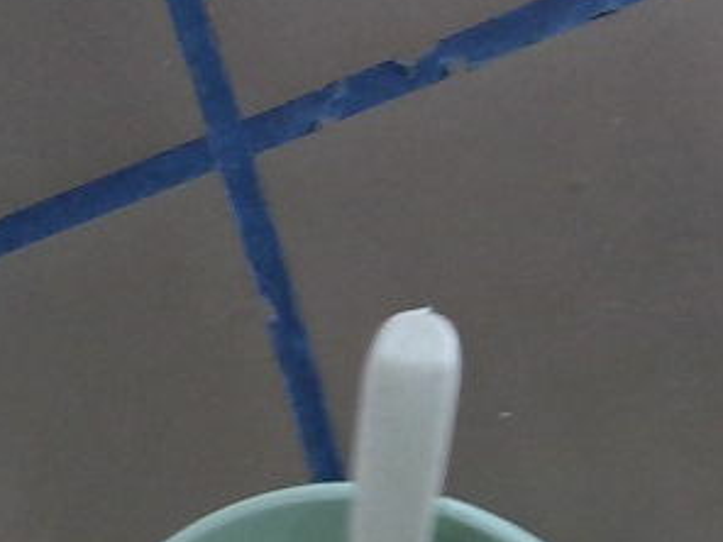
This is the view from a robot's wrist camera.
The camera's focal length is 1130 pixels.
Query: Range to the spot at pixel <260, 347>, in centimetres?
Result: ~28.8 centimetres.
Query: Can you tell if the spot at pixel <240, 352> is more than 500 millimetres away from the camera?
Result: No.
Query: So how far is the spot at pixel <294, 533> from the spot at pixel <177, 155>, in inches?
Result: ~4.3 inches.
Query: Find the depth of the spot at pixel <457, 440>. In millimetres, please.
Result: ~274 millimetres.
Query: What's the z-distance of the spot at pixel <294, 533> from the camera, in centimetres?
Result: ~24.2 centimetres.
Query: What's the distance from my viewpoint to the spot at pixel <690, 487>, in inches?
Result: ~10.3 inches.
